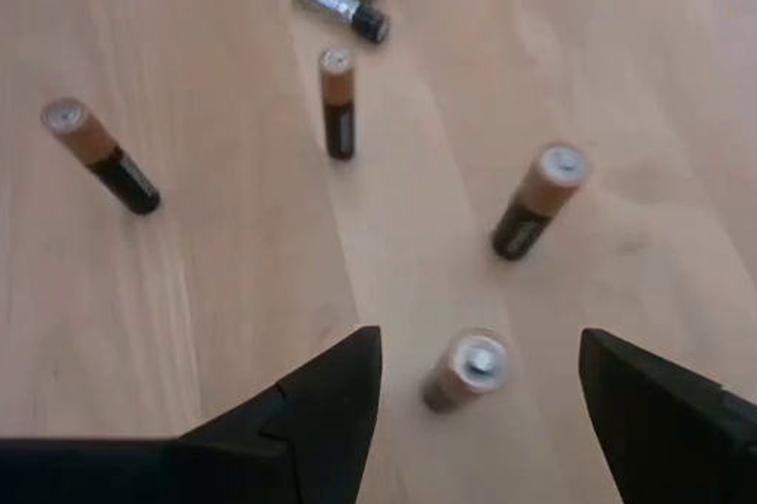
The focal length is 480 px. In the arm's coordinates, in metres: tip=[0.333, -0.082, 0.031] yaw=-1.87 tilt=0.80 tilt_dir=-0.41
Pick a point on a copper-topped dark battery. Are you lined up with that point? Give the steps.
Copper-topped dark battery: at (71, 120)
Going straight down, the gripper lands at: (460, 375)
Offset right in the picture ≈ -0.099 m
Offset up in the picture ≈ 0.048 m
Picture right, in the arm's axes = (cos(yaw), sin(yaw)) = (cos(-1.87), sin(-1.87)) = (-0.295, -0.956)
Picture up, in the arm's axes = (-sin(yaw), cos(yaw)) = (0.956, -0.295)
Move = offset right × picture right + offset up × picture up = -0.099 × (-0.295, -0.956) + 0.048 × (0.956, -0.295) = (0.075, 0.080) m
New position = tip + move = (0.333, -0.082) + (0.075, 0.080) = (0.408, -0.002) m
Distance to move = √(0.075² + 0.080²) = 0.110 m
Lined up (within 0.02 m)? 0.110 ≥ 0.02, so no
